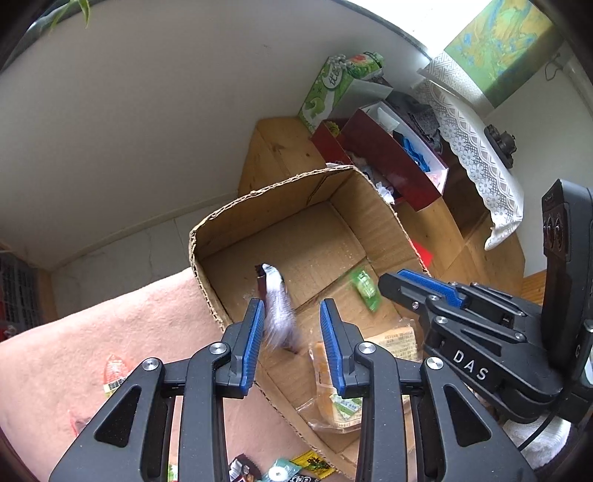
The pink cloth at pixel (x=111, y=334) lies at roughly 137 millimetres from the camera.
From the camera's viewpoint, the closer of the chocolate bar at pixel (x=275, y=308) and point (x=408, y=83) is the chocolate bar at pixel (x=275, y=308).
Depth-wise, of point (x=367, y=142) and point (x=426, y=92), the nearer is point (x=367, y=142).
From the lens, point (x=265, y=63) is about 416 millimetres away.
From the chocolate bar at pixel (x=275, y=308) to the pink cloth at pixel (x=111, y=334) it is 147 millimetres.
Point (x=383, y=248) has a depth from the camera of 221 millimetres.
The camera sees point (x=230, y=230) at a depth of 174 millimetres.
